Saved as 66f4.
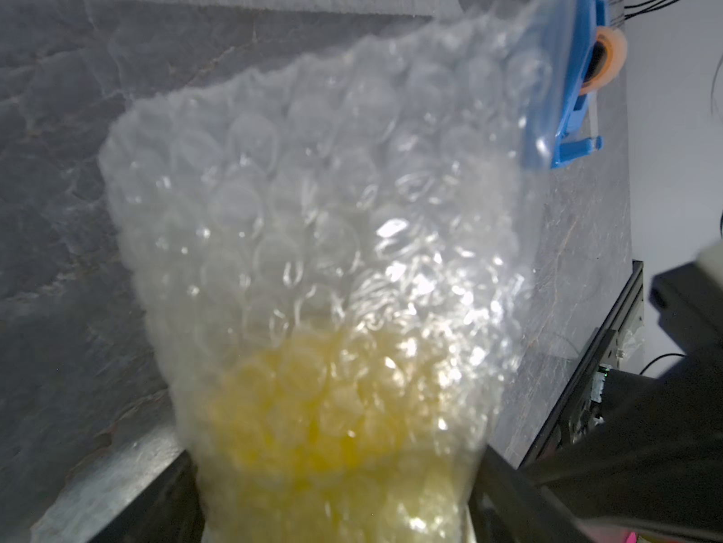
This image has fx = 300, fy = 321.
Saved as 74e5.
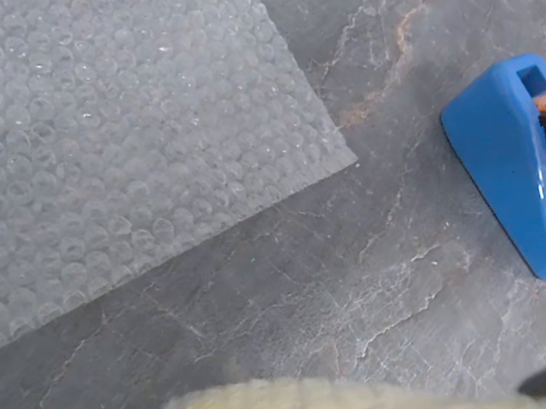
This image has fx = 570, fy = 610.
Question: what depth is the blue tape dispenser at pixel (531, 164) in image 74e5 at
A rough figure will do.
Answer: 31 cm

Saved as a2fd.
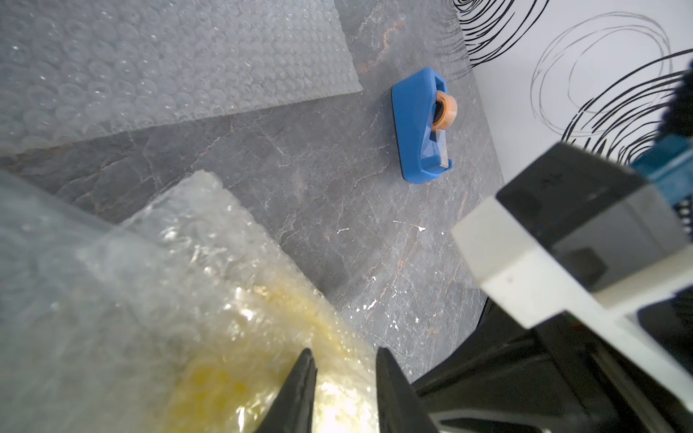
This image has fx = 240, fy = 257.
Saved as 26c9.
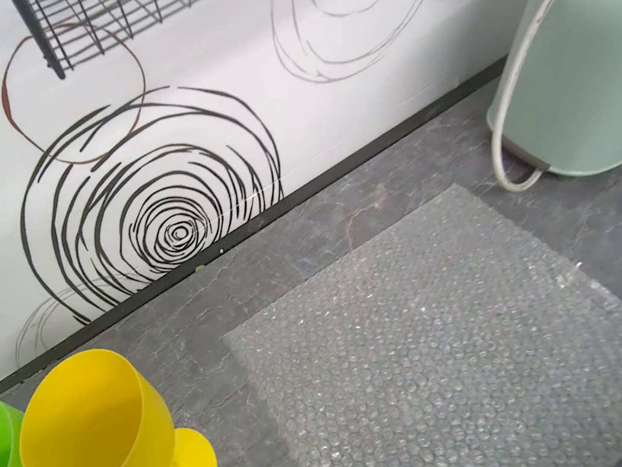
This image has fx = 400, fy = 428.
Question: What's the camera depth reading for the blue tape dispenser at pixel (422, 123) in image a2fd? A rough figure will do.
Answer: 28 cm

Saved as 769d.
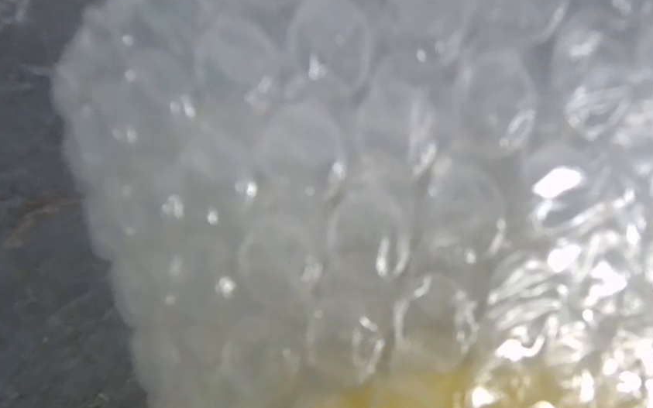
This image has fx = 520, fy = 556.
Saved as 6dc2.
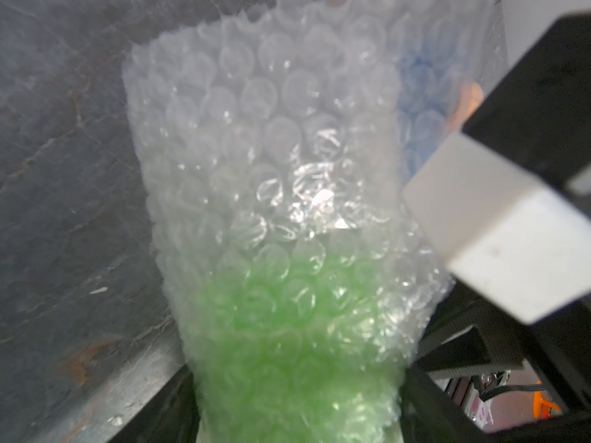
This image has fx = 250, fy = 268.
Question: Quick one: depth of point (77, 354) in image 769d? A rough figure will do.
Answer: 11 cm

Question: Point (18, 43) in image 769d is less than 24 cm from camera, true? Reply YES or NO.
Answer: YES

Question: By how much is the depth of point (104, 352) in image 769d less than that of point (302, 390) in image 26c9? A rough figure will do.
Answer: 26 cm

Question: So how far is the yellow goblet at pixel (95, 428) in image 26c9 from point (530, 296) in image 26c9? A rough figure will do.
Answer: 39 cm

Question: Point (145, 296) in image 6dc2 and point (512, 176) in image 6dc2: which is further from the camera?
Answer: Point (145, 296) in image 6dc2

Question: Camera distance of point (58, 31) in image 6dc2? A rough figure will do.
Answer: 9 cm

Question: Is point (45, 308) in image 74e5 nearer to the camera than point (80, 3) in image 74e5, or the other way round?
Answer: Point (45, 308) in image 74e5

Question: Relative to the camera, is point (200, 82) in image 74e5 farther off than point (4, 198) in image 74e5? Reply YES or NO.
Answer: YES

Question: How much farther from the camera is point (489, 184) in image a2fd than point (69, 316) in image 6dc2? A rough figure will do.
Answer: 41 cm

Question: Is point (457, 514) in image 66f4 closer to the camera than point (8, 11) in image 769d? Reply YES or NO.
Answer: YES

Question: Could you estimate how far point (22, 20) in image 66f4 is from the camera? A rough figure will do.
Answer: 8 cm

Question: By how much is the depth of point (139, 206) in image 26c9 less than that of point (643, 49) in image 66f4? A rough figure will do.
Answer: 7 cm

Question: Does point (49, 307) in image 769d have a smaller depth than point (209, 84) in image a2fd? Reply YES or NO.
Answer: YES

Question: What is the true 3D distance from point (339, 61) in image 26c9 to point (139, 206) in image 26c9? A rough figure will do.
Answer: 27 cm

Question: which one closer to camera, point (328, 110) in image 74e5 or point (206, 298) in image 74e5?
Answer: Point (206, 298) in image 74e5

